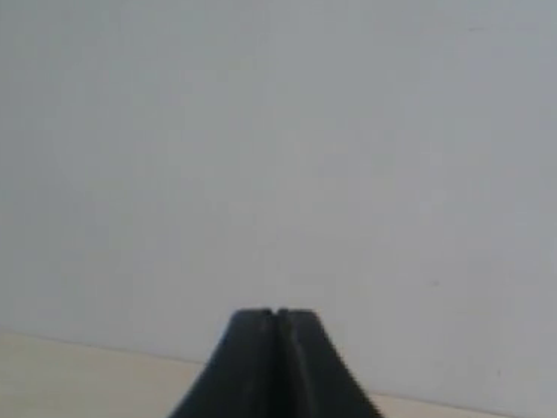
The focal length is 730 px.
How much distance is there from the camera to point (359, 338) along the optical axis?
700mm

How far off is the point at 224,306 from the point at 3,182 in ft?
0.750

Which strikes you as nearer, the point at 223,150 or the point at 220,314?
the point at 223,150

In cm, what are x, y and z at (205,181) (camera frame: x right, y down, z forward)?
(-6.4, -2.4, 64.3)

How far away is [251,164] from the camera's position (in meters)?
0.634

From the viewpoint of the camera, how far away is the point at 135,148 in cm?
63.4

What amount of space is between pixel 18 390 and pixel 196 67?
0.315m

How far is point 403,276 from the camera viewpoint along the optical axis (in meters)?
0.671

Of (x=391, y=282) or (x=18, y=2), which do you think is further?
(x=391, y=282)

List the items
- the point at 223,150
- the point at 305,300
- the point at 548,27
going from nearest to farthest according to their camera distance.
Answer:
the point at 548,27
the point at 223,150
the point at 305,300

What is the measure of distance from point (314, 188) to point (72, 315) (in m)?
0.264

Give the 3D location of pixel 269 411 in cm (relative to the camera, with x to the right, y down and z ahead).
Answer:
(-0.1, 2.6, 9.8)

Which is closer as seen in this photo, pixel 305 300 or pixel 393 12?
pixel 393 12

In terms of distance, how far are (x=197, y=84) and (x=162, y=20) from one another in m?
0.059

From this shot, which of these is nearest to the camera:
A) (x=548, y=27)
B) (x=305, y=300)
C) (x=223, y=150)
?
(x=548, y=27)

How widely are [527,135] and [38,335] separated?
48.6 centimetres

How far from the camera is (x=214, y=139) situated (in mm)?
627

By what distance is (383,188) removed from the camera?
63.7 centimetres

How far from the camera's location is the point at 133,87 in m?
0.612

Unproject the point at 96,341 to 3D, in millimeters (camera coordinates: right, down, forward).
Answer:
(-175, 127, 716)

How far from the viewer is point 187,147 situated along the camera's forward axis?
0.631m

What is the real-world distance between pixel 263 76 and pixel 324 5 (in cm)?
7.6

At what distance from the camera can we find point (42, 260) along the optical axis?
2.245ft
